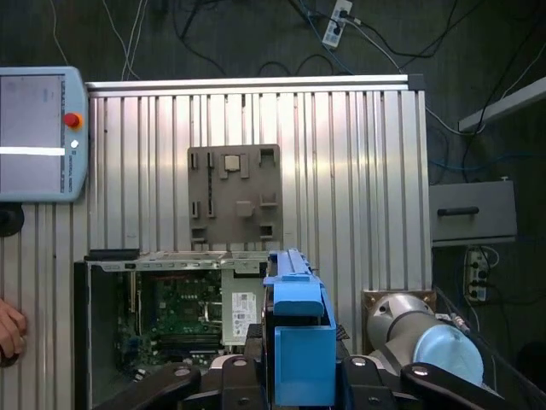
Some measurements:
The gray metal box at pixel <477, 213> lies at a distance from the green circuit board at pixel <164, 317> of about 110.3 cm.
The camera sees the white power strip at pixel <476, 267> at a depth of 156.8 cm.
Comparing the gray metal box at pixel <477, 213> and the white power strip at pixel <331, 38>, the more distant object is the white power strip.
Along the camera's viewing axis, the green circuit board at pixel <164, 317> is 74.6 cm out.
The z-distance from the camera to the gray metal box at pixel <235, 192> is 76.1 cm.
